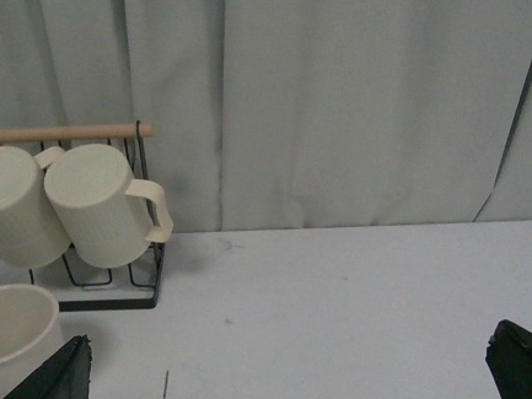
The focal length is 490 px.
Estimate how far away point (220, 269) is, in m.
0.572
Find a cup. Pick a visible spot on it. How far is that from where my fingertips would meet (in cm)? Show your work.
Where the fingertips would meet: pixel (268, 339), depth ≈ 10.0 cm
Cup: pixel (97, 198), depth ≈ 41.2 cm
Ahead = object depth − fingertip depth = 41.2 − 10.0 = 31.2 cm
Right of the fingertips ≈ -11.9 cm
Down from the fingertips ≈ -4.9 cm
Distance = √(ahead² + right² + down²) = √(31.2² + (-11.9)² + (-4.9)²) = 33.7 cm
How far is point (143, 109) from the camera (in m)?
0.507
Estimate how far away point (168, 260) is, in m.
0.589
